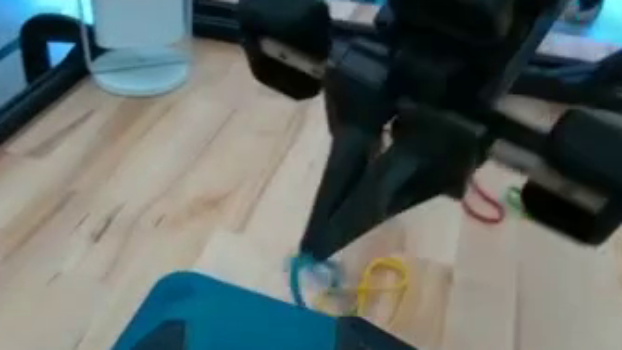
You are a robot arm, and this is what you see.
What's the distance to the spot at pixel (428,287) from the camera position?
=> 0.436 metres
Tell me the distance between the spot at pixel (106,50) and the spot at pixel (406,336).
=> 0.428 metres
From the camera, how far is the spot at pixel (117,115)?
=> 0.582 metres
Which is nearer in depth, the spot at pixel (106,50) or the spot at pixel (158,175)?
=> the spot at pixel (158,175)
How far back from the lens is the spot at pixel (76,108)?
=> 0.584 metres
Is the spot at pixel (74,330) at less than 0.2 metres from the camera?
=> no
does the camera sit more than 0.6 metres from the spot at pixel (406,336)
=> no
